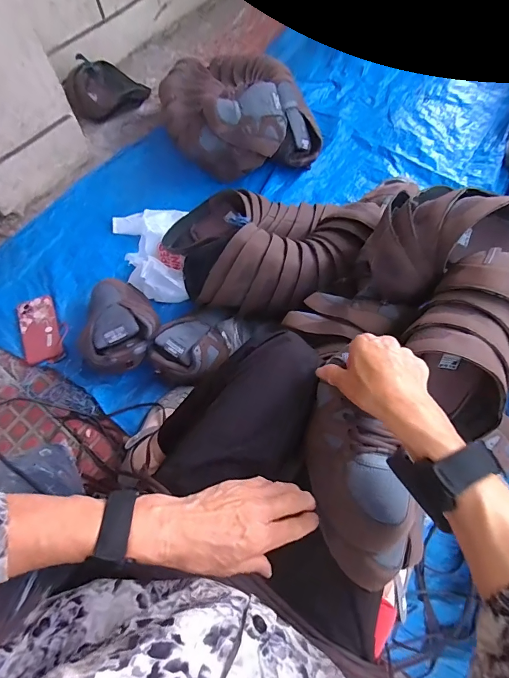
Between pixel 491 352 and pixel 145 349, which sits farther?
pixel 145 349

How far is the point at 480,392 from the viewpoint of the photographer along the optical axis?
0.510 meters

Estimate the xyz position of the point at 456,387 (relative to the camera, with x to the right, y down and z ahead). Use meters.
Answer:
(0.281, 0.068, 0.519)

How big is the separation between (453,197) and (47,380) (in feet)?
2.753

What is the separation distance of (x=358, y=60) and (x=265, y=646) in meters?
1.568

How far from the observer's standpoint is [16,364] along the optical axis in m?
0.829

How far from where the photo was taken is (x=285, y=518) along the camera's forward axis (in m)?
0.334

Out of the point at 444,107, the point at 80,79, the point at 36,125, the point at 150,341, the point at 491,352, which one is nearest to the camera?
the point at 491,352

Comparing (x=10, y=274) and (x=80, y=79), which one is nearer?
(x=10, y=274)

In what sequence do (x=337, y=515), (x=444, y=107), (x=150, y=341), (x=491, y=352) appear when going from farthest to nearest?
(x=444, y=107)
(x=150, y=341)
(x=491, y=352)
(x=337, y=515)

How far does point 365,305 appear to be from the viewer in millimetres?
601

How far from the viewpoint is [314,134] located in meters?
1.022

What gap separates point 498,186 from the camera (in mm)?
1076

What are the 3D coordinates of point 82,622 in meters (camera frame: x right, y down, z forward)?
(-0.144, 0.238, 0.312)

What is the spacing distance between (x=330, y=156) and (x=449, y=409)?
2.851 ft

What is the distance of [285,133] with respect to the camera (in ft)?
3.045

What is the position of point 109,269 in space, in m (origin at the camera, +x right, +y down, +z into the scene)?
(-0.368, -0.178, 0.949)

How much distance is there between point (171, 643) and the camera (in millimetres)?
227

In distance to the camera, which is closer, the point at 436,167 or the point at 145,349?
the point at 145,349

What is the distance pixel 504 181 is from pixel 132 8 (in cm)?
125.5

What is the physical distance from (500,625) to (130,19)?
1.614 metres

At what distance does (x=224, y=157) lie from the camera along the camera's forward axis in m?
0.956

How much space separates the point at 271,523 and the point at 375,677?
0.601ft
